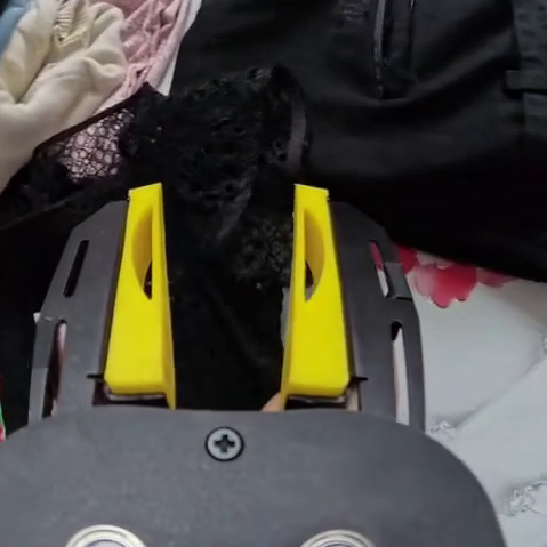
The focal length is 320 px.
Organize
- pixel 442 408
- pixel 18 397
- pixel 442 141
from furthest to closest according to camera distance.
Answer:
pixel 18 397, pixel 442 408, pixel 442 141

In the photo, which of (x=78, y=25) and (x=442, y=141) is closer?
(x=442, y=141)

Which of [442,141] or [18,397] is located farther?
[18,397]

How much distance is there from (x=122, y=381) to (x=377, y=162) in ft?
0.586

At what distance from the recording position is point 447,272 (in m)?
0.233

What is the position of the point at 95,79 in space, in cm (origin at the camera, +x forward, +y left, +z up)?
(27.5, 20.0, 21.5)

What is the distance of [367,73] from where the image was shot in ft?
0.606

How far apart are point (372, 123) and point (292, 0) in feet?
0.429

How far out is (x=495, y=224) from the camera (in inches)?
7.36

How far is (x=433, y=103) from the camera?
0.167 m

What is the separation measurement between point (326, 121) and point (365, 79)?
1.65 inches

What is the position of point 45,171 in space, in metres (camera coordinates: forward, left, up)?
(0.299, 0.271, 0.110)

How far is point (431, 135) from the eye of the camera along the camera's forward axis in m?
0.171

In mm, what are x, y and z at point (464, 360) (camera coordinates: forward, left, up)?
(230, -148, -73)

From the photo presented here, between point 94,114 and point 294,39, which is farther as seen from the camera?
point 94,114

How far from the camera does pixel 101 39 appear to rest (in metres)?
0.269

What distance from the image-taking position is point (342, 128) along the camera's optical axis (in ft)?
0.629

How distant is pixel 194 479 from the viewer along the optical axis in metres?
0.041

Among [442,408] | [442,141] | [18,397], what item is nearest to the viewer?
[442,141]

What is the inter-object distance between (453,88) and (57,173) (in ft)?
1.297

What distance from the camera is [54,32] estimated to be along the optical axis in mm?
250

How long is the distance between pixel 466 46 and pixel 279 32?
14.2cm

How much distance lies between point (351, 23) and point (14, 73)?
0.351m
